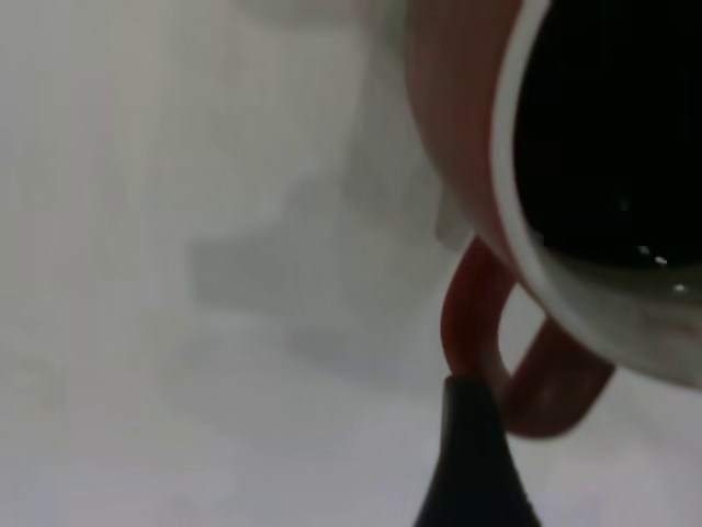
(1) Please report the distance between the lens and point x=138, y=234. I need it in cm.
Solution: 22.6
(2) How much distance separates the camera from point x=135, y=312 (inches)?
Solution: 9.5
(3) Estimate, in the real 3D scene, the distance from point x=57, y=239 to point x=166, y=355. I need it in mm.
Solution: 55
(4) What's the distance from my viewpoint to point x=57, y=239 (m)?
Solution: 0.228
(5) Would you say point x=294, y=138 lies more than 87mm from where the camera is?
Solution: Yes
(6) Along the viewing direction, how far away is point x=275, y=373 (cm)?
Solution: 25.2
